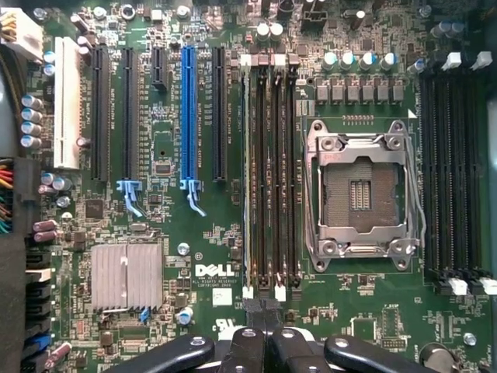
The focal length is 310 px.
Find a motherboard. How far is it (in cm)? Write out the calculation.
Position in the image: (283, 151)
Opposite edges: (36, 186), (487, 185)
Apparent size = √((487 - 36)² + (186 - 185)²) = 451 px
Physical size ≈ 31.0 cm
Depth = focal length × physical size / apparent size = 310 × 31.0 / 451 = 21.3 cm
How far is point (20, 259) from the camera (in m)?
0.182
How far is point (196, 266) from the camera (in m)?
0.210
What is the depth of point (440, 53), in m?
0.199
